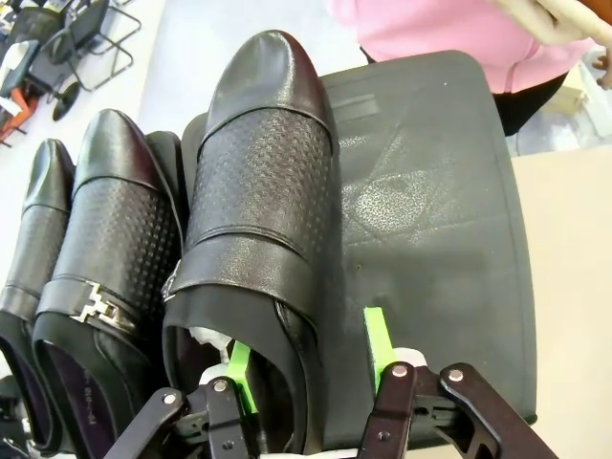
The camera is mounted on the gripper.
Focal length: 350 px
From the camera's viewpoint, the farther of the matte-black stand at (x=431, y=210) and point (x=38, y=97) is point (x=38, y=97).
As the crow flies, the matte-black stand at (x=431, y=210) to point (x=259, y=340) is 5 in.
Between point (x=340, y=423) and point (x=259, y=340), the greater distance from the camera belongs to point (x=340, y=423).
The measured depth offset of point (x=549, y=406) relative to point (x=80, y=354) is 3 in.
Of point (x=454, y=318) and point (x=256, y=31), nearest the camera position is point (x=454, y=318).
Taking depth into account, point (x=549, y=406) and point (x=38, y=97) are 146 in apart.
